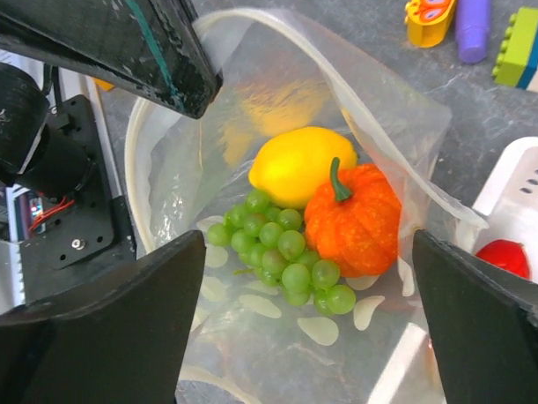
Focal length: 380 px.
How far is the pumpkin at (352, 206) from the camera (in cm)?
26.3
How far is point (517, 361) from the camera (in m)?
0.074
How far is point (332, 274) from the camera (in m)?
0.252
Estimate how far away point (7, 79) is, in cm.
29.0
